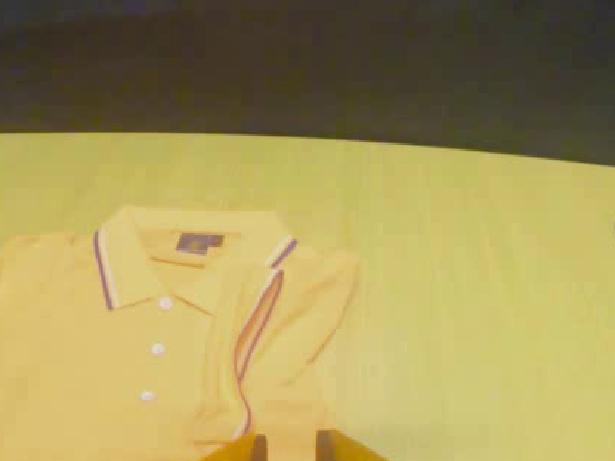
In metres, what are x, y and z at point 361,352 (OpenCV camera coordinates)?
(0.042, 0.105, 0.349)

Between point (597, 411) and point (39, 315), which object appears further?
point (39, 315)

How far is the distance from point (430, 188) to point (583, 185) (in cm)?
21.2

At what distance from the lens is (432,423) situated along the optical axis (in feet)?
0.976

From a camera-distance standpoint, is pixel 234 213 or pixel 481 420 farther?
pixel 234 213

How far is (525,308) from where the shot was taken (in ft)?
1.250

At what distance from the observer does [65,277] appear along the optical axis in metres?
0.393

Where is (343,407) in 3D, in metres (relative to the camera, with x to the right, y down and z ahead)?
(0.026, 0.140, 0.310)

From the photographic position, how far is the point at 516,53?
469mm

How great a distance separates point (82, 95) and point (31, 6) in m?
0.161

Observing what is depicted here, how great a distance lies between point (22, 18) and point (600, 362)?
2.511ft

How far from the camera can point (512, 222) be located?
0.474m

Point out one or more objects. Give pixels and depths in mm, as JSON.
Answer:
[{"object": "whole shirt", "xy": [52, 386], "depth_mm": 304}]

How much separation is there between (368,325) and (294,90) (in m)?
0.334

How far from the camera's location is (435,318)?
376 mm

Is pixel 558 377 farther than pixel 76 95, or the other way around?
pixel 76 95

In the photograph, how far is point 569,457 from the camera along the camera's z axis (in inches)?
10.40

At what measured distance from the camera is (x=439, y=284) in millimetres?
407
